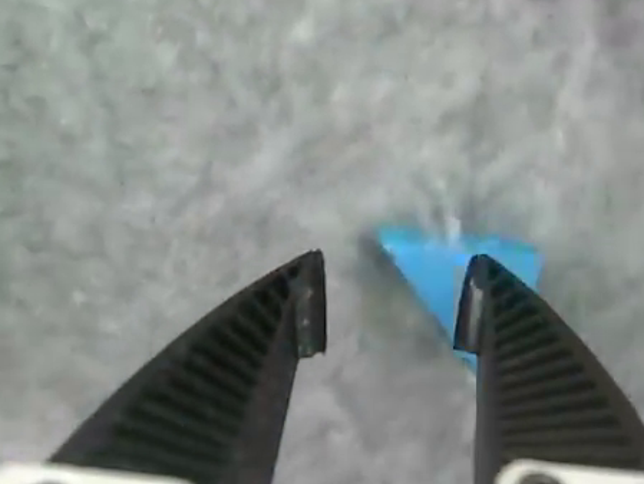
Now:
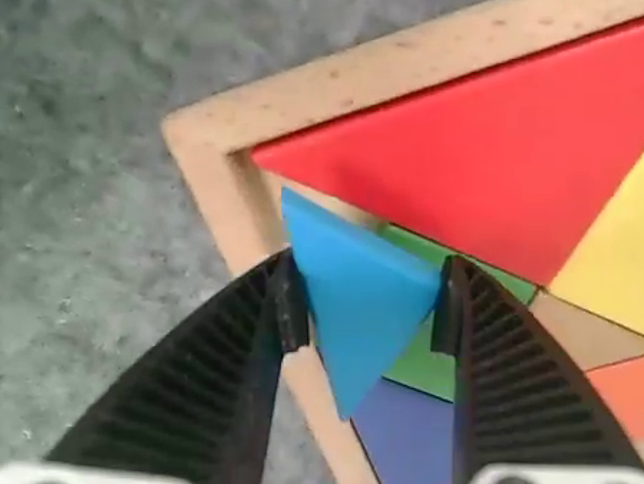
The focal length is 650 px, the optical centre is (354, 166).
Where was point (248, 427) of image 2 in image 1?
on the gripper
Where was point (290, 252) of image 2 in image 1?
on the gripper
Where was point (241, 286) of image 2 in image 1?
on the gripper
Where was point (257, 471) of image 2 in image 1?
on the gripper
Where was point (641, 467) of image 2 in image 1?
on the gripper
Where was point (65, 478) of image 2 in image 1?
on the gripper
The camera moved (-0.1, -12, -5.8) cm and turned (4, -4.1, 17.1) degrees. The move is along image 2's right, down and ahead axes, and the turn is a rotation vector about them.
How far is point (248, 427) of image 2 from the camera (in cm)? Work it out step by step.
Match in image 1: it moves with the camera, so can't triangulate
Depth by eye: about 8.8 cm
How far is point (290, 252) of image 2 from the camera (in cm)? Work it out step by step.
Match in image 1: it moves with the camera, so can't triangulate
Depth by eye: about 11.7 cm
